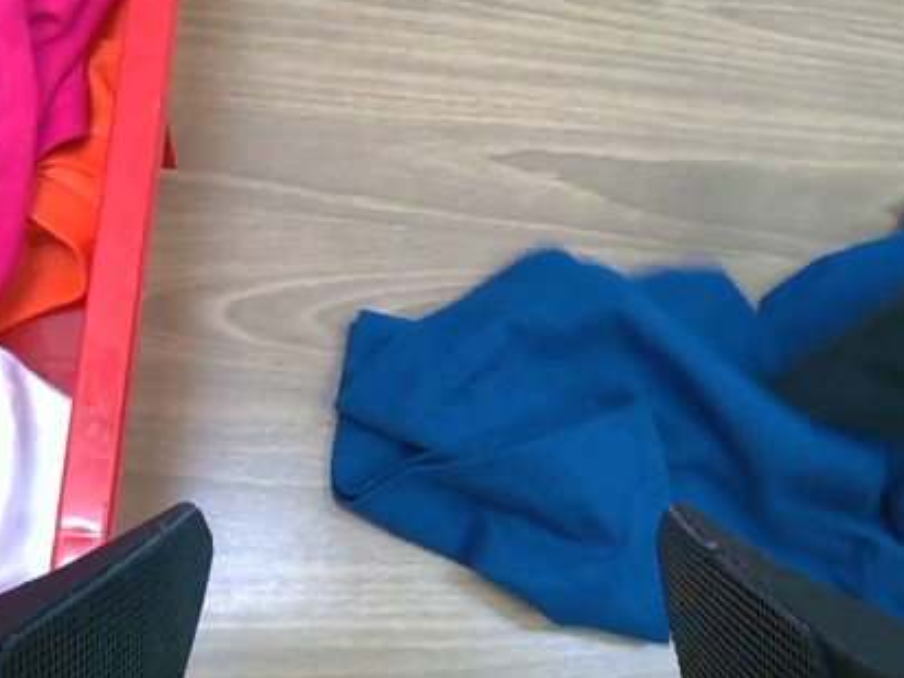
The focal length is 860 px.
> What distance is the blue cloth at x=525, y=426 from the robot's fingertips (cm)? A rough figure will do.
about 16 centimeters
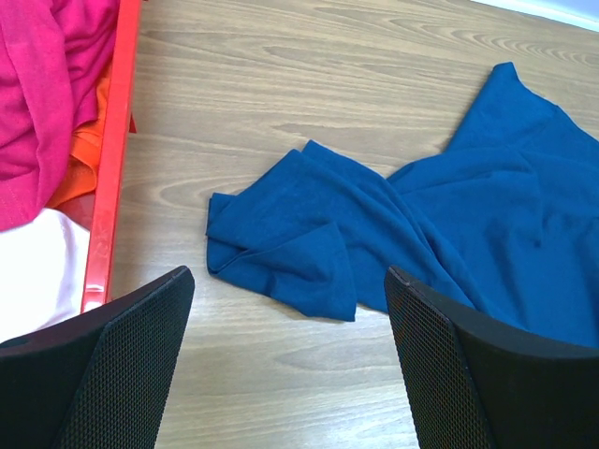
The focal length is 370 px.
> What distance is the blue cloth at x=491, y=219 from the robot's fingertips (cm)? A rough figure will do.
about 33 centimeters
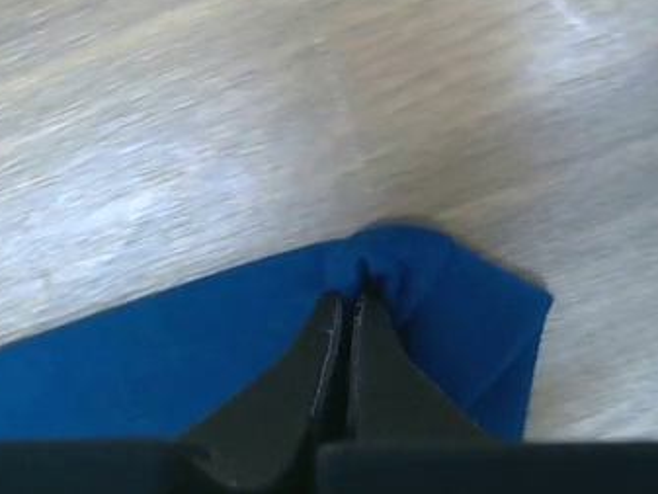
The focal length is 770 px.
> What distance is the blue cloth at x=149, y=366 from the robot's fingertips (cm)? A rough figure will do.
about 5 centimeters
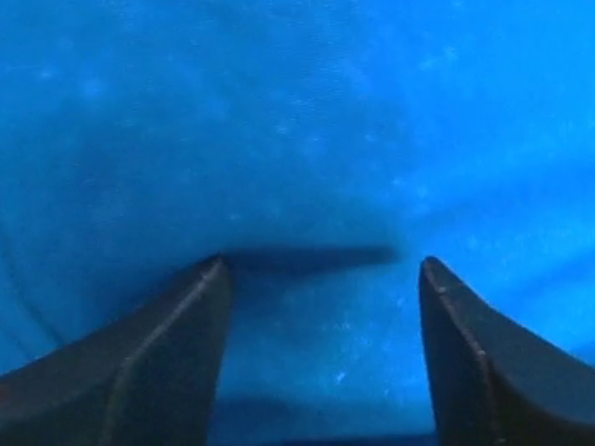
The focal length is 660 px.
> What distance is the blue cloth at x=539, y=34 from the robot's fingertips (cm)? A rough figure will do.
about 8 centimeters
